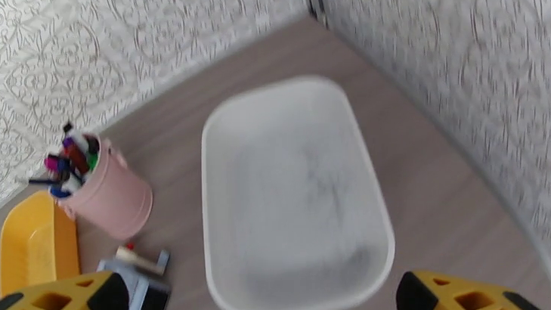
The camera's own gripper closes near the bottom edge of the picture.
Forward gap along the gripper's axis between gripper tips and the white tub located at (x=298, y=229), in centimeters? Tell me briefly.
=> Approximately 18.5cm.
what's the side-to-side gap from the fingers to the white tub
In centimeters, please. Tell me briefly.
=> For the white tub: 2.9cm right.
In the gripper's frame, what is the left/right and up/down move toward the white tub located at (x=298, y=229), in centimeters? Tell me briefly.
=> Move 2.9cm right and 14.6cm down.
